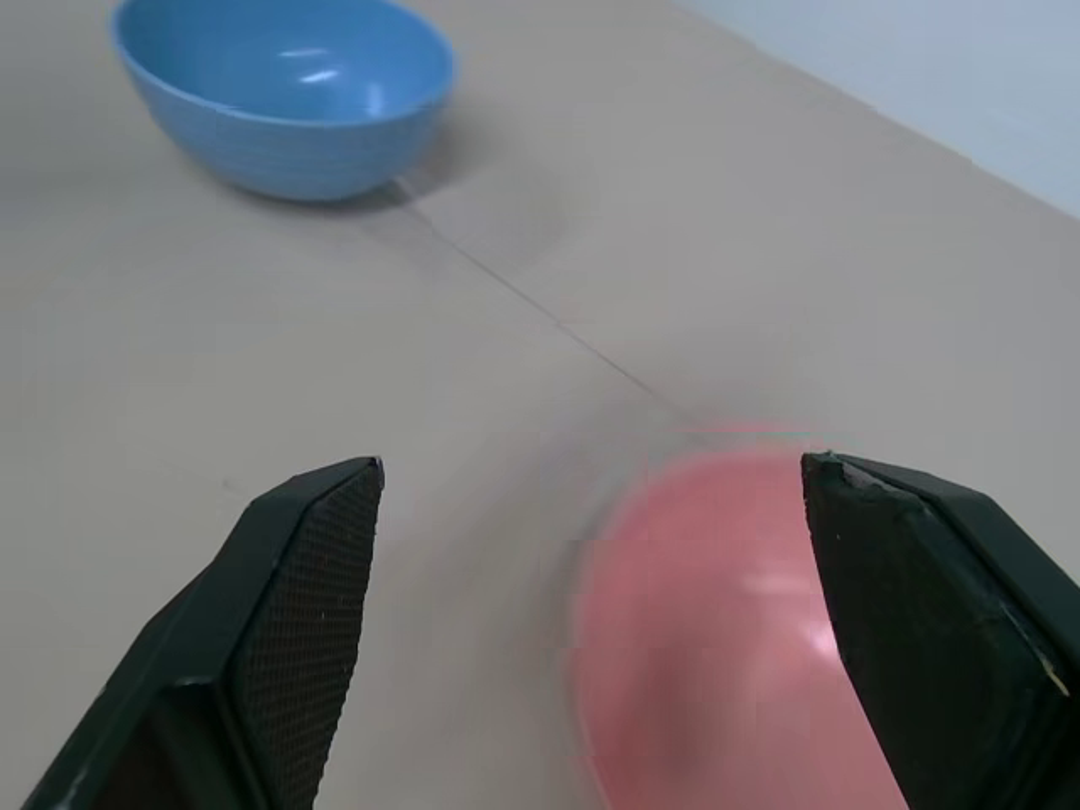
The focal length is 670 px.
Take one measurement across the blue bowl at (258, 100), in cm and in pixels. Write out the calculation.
Real span: about 11.0 cm
Endpoints: (144, 100), (444, 100)
Span in pixels = 444 - 144 = 300 px
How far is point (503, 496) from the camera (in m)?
0.23
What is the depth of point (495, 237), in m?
0.32
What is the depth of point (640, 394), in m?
0.28
